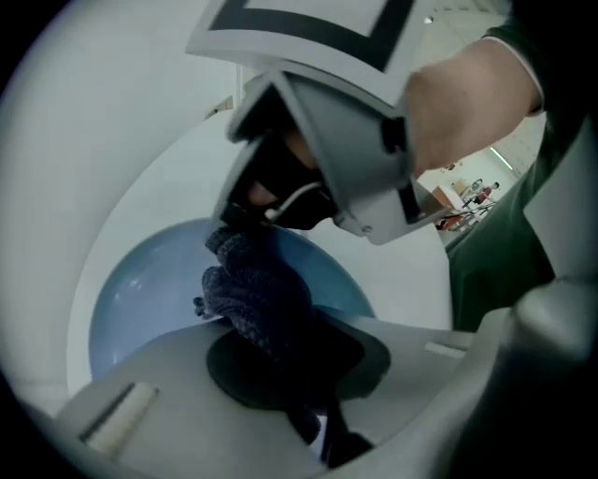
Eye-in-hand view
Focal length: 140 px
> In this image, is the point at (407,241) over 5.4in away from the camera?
yes
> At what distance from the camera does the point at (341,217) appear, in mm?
94
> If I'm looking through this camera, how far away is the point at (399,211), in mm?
85
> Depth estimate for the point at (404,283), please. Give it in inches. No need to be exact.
8
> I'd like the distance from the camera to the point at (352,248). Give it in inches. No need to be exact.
8
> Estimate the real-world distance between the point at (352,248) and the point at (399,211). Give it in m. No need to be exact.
0.13
